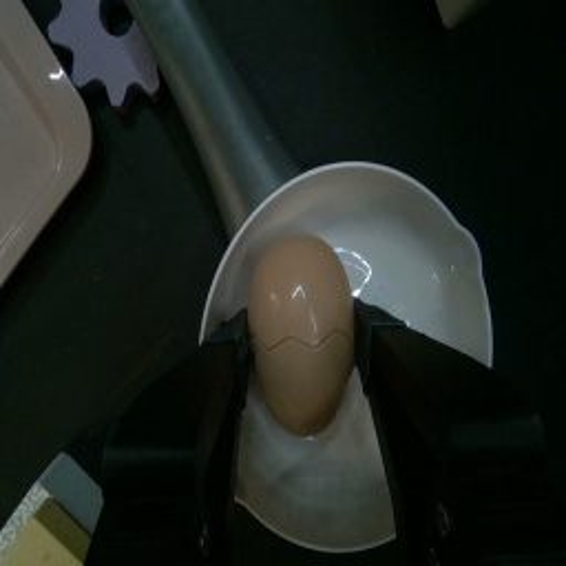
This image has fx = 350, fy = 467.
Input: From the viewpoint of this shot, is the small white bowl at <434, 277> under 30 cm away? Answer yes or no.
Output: Yes
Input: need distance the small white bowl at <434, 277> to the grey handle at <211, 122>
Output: 10.3 cm
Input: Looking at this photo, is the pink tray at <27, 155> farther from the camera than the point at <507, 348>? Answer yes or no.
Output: No
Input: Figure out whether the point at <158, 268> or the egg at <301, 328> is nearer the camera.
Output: The egg at <301, 328>
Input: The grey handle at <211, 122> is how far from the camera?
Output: 12.8 cm
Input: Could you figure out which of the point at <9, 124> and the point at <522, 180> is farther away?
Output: The point at <522, 180>
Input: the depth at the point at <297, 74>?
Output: 15.5 cm
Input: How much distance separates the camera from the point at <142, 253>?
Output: 15.4 cm
